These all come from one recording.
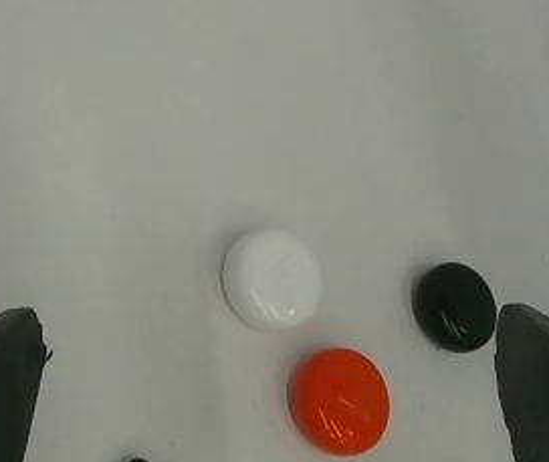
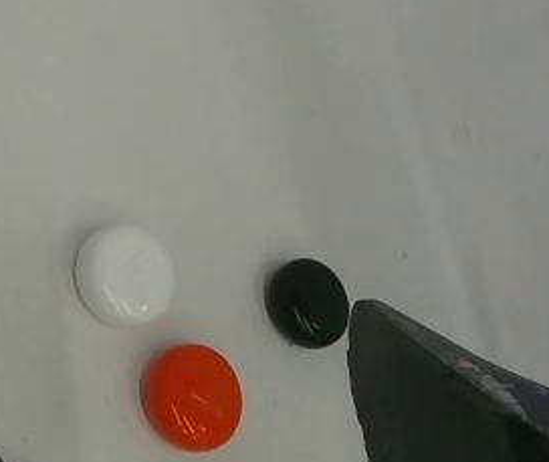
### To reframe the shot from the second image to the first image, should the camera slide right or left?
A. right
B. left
B. left

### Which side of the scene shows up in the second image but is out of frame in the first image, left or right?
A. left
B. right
B. right

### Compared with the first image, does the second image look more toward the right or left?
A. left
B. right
B. right

